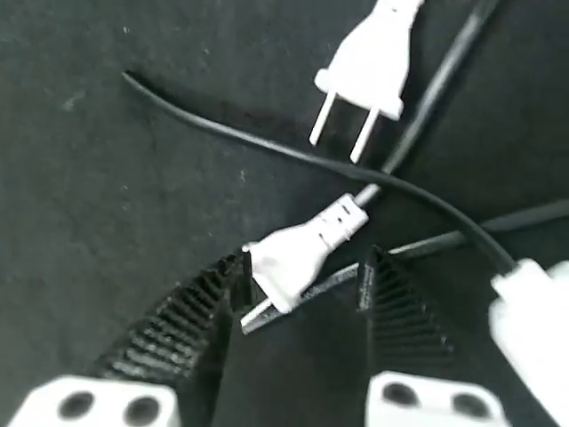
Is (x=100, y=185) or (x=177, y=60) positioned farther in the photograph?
(x=100, y=185)

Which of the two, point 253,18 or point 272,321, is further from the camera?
point 272,321

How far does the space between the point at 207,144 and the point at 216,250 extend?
37 millimetres

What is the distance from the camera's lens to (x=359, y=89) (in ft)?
0.356

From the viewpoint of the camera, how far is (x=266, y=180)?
5.21 inches

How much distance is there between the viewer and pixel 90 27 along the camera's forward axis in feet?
0.462

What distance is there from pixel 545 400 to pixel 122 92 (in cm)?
15.7

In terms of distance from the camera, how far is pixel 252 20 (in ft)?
0.403

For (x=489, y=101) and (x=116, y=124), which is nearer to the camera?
(x=489, y=101)

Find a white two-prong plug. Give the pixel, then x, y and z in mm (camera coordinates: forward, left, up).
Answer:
(299, 253), at (126, -6, -14)

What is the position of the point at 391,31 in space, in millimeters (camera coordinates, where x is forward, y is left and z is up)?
(105, -29, 46)

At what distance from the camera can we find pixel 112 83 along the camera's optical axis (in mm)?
143

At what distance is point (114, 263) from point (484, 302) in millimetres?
132

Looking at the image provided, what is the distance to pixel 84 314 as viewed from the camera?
0.171 m

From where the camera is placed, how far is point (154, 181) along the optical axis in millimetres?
146

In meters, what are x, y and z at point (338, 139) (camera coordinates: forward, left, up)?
(0.122, -0.018, 0.021)

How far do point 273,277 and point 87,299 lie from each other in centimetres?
8.9

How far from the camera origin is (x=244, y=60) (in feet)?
0.414
